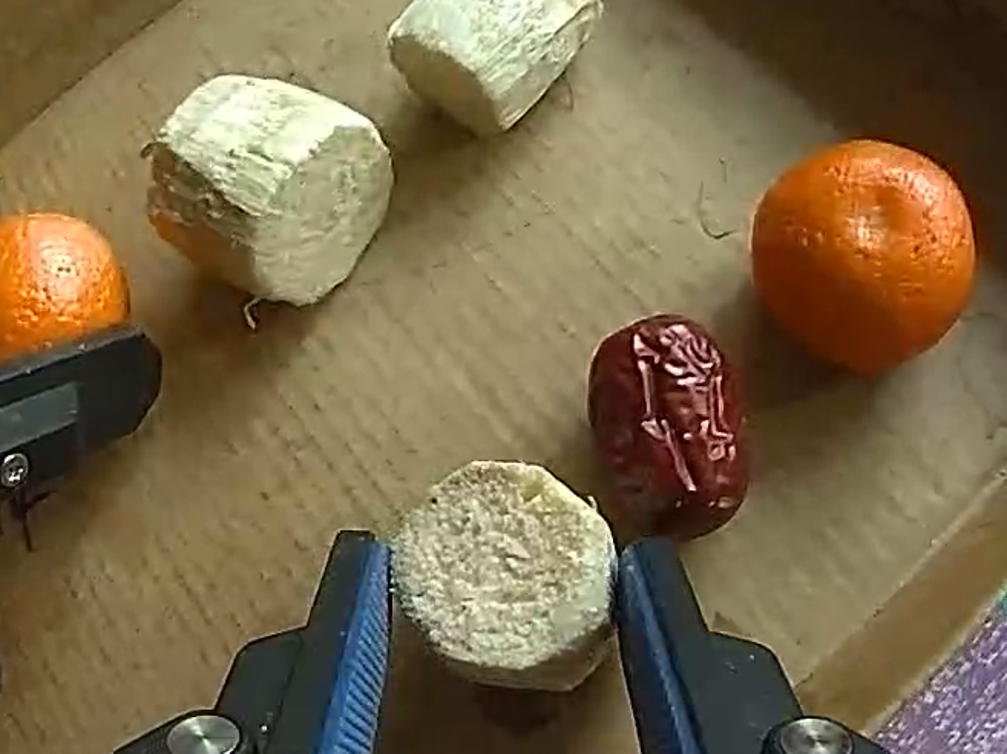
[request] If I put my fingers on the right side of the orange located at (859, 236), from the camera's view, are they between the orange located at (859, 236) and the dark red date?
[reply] no
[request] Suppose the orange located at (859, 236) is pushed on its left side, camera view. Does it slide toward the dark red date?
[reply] no
